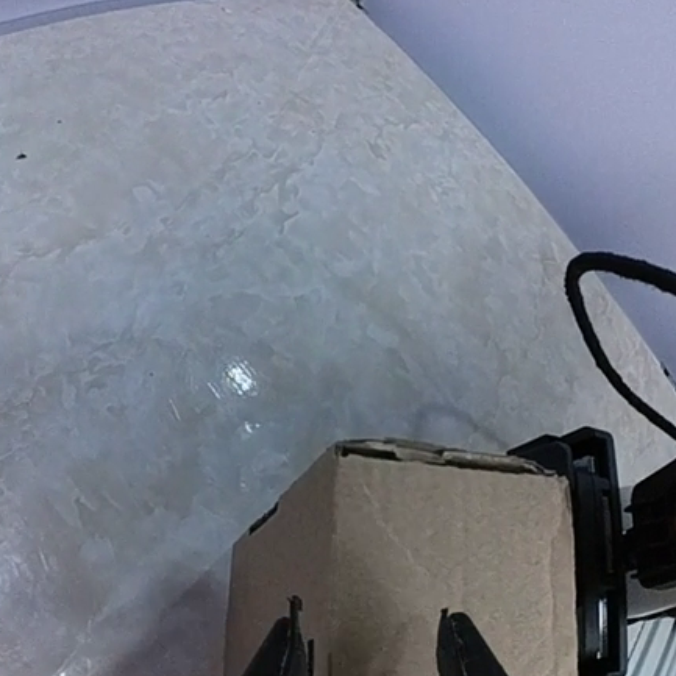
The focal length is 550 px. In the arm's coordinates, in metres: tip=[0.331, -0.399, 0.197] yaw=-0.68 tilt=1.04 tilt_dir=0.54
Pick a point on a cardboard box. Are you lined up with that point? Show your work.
Cardboard box: at (392, 533)
Where the gripper would land, going straight down: (336, 636)
Offset right in the image: about 0.013 m
Offset up in the image: about 0.023 m
Image right, in the arm's axes = (cos(yaw), sin(yaw)) = (cos(-0.68), sin(-0.68)) = (0.778, -0.629)
Image up, in the arm's axes = (-sin(yaw), cos(yaw)) = (0.629, 0.778)
Move = offset right * image right + offset up * image up = 0.013 * (0.778, -0.629) + 0.023 * (0.629, 0.778) = (0.025, 0.010) m
Target = tip + move = (0.331, -0.399) + (0.025, 0.010) = (0.356, -0.389) m
Length of the move = sqrt(0.025^2 + 0.010^2) = 0.027 m
Lined up (within 0.02 m)? 0.027 >= 0.02, so no
